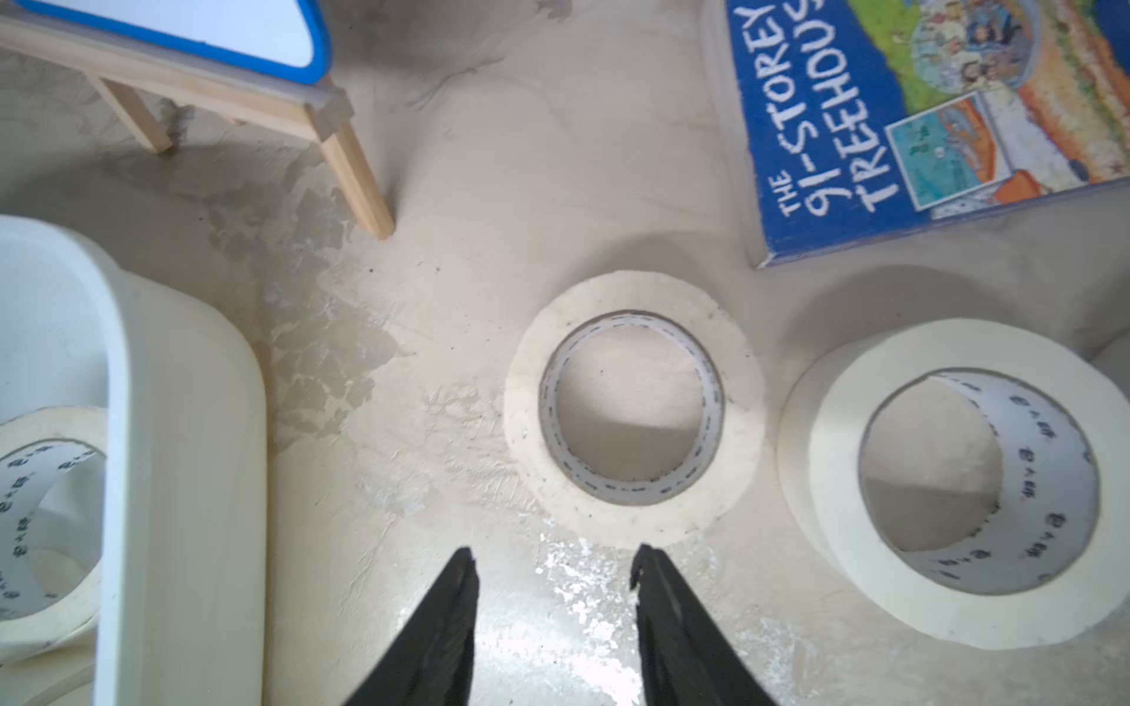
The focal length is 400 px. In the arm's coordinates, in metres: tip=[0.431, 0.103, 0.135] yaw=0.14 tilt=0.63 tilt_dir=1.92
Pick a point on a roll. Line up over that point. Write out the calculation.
Roll: at (1018, 586)
Going straight down, the gripper lands at: (588, 501)
Offset right in the image ≈ 0.162 m
Offset up in the image ≈ -0.024 m
Image right, in the arm's axes = (cos(yaw), sin(yaw)) = (cos(0.14), sin(0.14)) = (0.990, 0.140)
Image up, in the arm's axes = (-sin(yaw), cos(yaw)) = (-0.140, 0.990)
Move = offset right × image right + offset up × image up = 0.162 × (0.990, 0.140) + (-0.024) × (-0.140, 0.990) = (0.164, -0.001) m
Goal = tip + move = (0.431, 0.103) + (0.164, -0.001) = (0.595, 0.102) m
Distance to move = √(0.164² + (-0.001)²) = 0.164 m
Lined up before the move (within 0.02 m)? 0.164 ≥ 0.02, so no
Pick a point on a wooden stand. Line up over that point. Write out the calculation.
Wooden stand: at (119, 62)
Going straight down, the gripper lands at: (588, 501)
Offset right in the image ≈ -0.201 m
Offset up in the image ≈ 0.178 m
Image right, in the arm's axes = (cos(yaw), sin(yaw)) = (cos(0.14), sin(0.14)) = (0.990, 0.140)
Image up, in the arm's axes = (-sin(yaw), cos(yaw)) = (-0.140, 0.990)
Move = offset right × image right + offset up × image up = -0.201 × (0.990, 0.140) + 0.178 × (-0.140, 0.990) = (-0.224, 0.148) m
Goal = tip + move = (0.431, 0.103) + (-0.224, 0.148) = (0.207, 0.251) m
Distance to move = √((-0.224)² + 0.148²) = 0.268 m
Lined up before the move (within 0.02 m)? 0.268 ≥ 0.02, so no
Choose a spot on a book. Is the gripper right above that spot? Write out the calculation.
Book: at (904, 116)
Going straight down, the gripper lands at: (588, 501)
Offset right in the image ≈ 0.143 m
Offset up in the image ≈ 0.159 m
Image right, in the arm's axes = (cos(yaw), sin(yaw)) = (cos(0.14), sin(0.14)) = (0.990, 0.140)
Image up, in the arm's axes = (-sin(yaw), cos(yaw)) = (-0.140, 0.990)
Move = offset right × image right + offset up × image up = 0.143 × (0.990, 0.140) + 0.159 × (-0.140, 0.990) = (0.119, 0.177) m
Goal = tip + move = (0.431, 0.103) + (0.119, 0.177) = (0.550, 0.280) m
Distance to move = √(0.119² + 0.177²) = 0.213 m
Lined up (within 0.02 m)? 0.213 ≥ 0.02, so no
